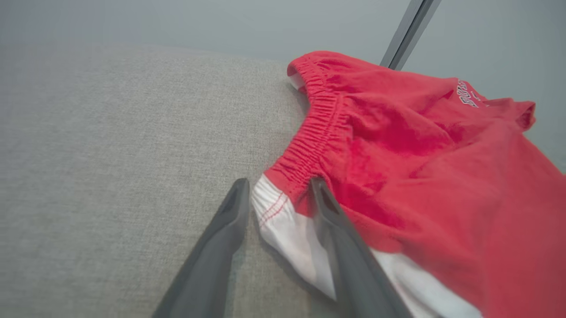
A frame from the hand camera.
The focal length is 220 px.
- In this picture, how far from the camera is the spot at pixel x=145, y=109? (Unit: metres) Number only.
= 0.162
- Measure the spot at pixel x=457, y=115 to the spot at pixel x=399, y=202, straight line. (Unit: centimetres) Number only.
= 14.6
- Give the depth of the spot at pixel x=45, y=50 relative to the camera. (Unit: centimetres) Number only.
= 21.8
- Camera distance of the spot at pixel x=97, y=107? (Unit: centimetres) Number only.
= 15.7
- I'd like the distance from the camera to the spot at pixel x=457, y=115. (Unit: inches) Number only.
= 7.7
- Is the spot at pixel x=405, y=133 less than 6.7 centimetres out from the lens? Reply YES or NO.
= NO
